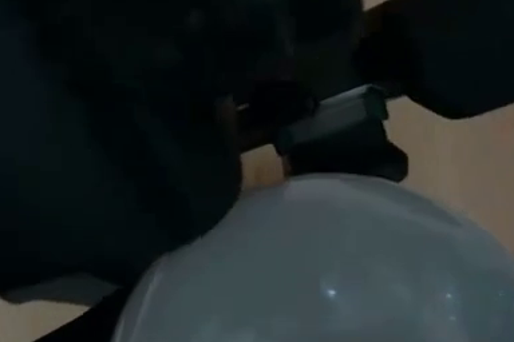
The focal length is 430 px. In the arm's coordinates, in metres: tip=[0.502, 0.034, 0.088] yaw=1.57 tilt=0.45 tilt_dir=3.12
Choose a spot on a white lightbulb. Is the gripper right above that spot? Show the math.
White lightbulb: pixel (347, 313)
Where the gripper would land: (297, 271)
Error right in the picture ≈ 0.001 m
Error up in the picture ≈ -0.002 m
Picture right, in the arm's axes = (cos(yaw), sin(yaw)) = (cos(1.57), sin(1.57)) = (0.001, 1.000)
Picture up, in the arm's axes = (-sin(yaw), cos(yaw)) = (-1.000, 0.001)
Move = error right · picture right + error up · picture up = 0.001 · (0.001, 1.000) + (-0.002) · (-1.000, 0.001) = (0.002, 0.001) m
Target = tip + move = (0.502, 0.034) + (0.002, 0.001) = (0.504, 0.035) m
Distance to move = √(0.002² + 0.001²) = 0.002 m
Lined up (within 0.02 m)? 0.002 < 0.02, so yes
